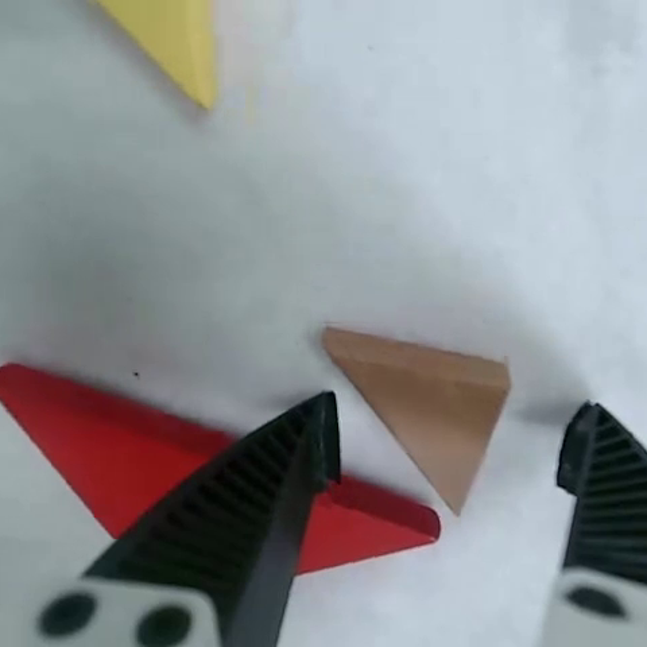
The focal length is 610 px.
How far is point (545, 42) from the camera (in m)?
0.086
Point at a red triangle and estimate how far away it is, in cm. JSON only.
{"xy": [150, 457], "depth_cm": 12.0}
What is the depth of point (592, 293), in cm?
10.5
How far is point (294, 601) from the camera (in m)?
0.154
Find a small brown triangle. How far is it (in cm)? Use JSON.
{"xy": [427, 395], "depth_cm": 11.0}
